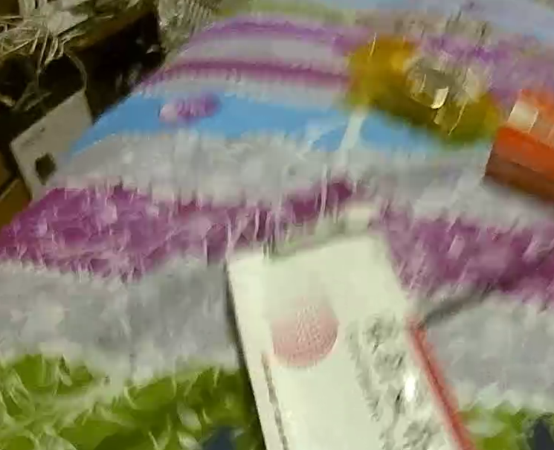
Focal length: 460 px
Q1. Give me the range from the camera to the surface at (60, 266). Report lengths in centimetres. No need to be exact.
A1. 19

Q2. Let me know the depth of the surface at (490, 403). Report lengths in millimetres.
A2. 123

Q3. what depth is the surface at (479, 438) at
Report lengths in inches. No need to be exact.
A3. 4

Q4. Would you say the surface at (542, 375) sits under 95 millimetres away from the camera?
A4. no

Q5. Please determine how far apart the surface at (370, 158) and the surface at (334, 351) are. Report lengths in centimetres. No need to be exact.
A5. 14

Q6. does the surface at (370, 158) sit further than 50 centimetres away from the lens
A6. no

